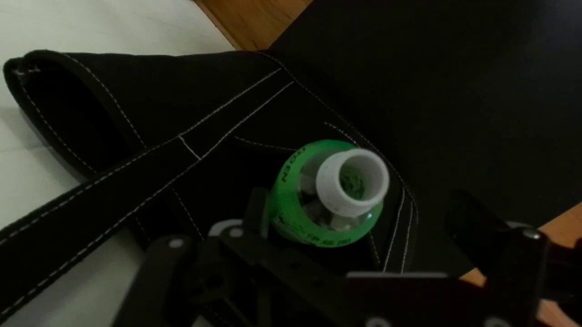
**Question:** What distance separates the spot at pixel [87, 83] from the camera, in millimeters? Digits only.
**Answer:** 228

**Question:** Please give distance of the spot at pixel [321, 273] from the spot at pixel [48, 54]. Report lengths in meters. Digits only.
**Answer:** 0.248

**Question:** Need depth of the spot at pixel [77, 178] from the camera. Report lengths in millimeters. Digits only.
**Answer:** 280

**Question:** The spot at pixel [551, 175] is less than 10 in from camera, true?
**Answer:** No.

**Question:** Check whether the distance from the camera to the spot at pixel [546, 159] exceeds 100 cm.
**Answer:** No.

